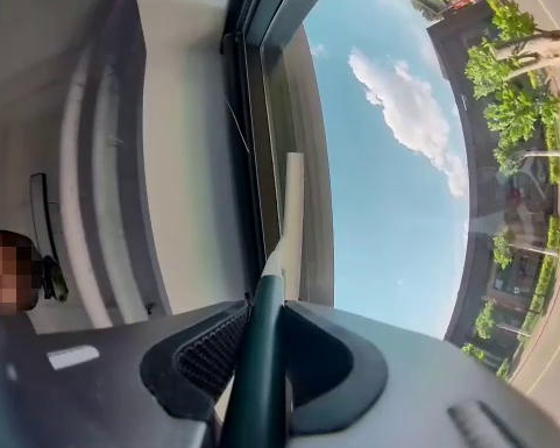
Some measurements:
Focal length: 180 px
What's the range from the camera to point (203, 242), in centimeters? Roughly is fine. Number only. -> 48
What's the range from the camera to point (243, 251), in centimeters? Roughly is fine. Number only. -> 54
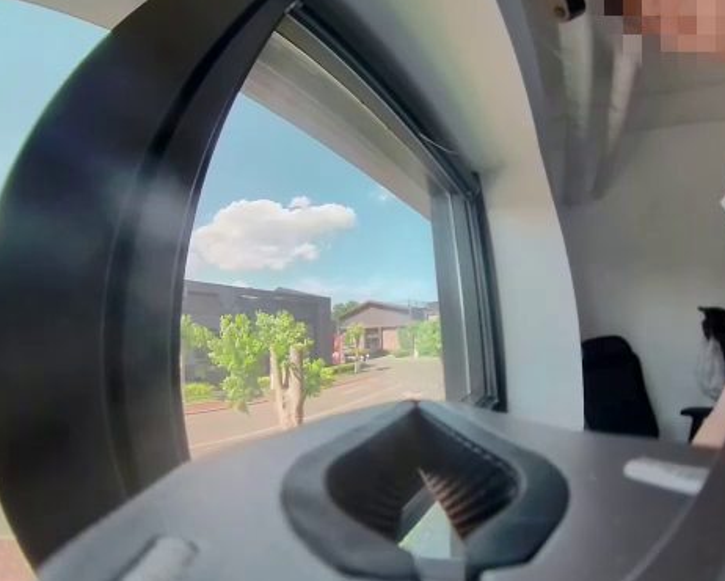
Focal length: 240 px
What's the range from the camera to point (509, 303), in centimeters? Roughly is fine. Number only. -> 66
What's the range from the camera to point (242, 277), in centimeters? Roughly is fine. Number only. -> 35
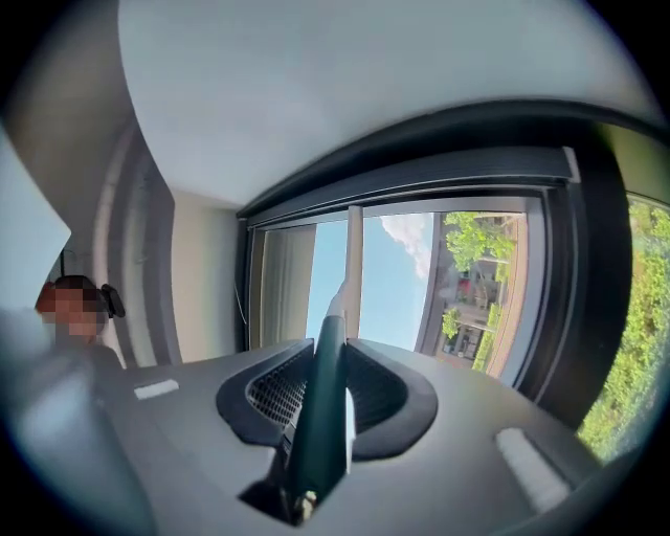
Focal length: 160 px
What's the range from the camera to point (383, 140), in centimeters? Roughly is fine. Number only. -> 13
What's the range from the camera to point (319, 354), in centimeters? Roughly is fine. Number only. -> 10
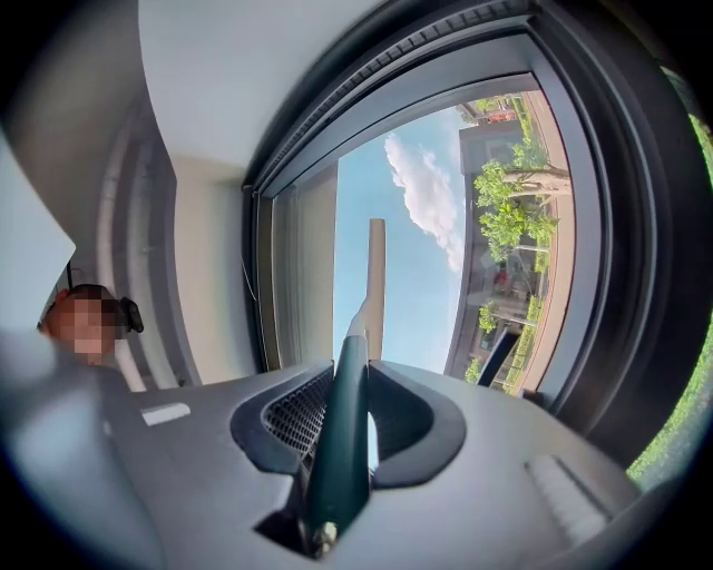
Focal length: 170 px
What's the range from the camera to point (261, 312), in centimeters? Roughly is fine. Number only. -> 55
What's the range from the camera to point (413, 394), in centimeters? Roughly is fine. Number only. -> 6
